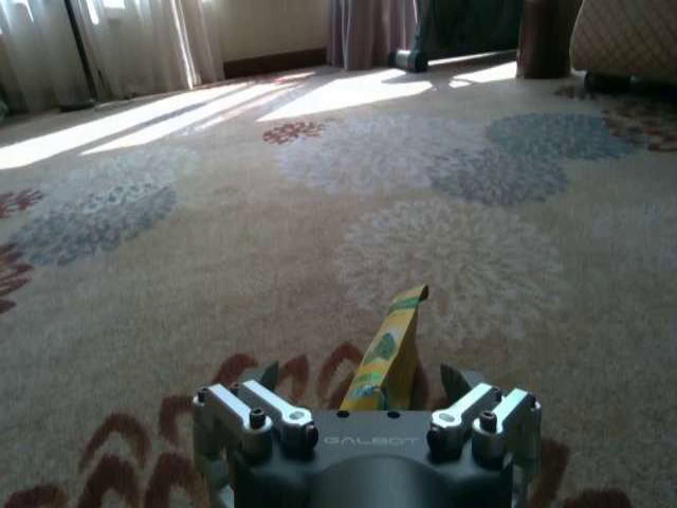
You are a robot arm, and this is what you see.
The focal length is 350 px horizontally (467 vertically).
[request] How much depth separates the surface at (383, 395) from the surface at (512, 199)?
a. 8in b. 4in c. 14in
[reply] c.
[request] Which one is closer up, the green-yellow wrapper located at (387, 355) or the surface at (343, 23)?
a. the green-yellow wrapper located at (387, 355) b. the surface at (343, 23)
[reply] a.
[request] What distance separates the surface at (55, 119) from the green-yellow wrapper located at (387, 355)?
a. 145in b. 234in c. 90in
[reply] c.
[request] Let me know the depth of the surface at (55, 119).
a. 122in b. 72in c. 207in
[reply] b.
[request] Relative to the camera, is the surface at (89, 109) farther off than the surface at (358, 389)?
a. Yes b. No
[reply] a.
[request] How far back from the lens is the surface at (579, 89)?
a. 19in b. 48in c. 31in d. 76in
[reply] b.
